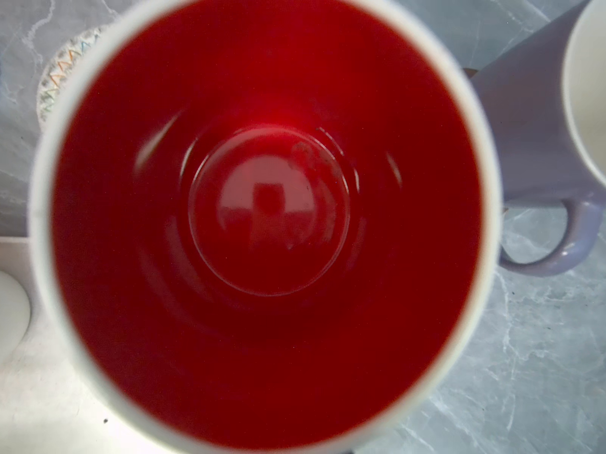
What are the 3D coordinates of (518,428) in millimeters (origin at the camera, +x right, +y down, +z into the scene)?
(172, 152, 226)

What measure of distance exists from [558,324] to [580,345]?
28mm

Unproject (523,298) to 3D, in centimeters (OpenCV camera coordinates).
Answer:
(17.7, 5.4, 22.4)

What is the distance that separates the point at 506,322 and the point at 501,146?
15.4cm

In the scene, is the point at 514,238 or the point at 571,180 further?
the point at 514,238

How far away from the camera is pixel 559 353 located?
0.762 ft

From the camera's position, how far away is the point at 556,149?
11.3 centimetres

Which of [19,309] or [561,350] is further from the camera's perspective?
[561,350]

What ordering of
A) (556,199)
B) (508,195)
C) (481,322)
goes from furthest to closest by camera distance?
1. (481,322)
2. (508,195)
3. (556,199)

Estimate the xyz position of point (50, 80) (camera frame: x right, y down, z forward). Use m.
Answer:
(-0.158, -0.086, 0.144)

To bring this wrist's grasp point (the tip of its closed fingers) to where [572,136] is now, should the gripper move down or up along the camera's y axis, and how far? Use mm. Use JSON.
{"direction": "up", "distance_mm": 80}

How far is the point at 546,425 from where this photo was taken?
0.759 ft

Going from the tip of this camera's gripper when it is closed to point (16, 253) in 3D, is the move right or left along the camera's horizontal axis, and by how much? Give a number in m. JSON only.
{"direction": "left", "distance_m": 0.171}

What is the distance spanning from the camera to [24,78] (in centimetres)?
14.7

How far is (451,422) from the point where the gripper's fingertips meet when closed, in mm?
196

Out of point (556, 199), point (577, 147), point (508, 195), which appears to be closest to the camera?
point (577, 147)

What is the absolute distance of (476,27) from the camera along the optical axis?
0.210 metres

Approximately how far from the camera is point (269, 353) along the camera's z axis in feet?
0.277

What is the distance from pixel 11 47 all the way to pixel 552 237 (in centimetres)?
41.5

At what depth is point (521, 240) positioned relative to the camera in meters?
0.223

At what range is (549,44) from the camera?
113mm

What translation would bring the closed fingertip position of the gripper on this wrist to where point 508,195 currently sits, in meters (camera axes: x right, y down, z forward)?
(0.121, -0.064, 0.055)

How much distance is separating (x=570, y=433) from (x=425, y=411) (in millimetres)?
131

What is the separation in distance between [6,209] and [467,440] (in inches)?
14.42

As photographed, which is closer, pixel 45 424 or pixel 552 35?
pixel 552 35

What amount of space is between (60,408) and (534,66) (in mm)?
312

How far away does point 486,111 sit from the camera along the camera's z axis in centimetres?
14.0
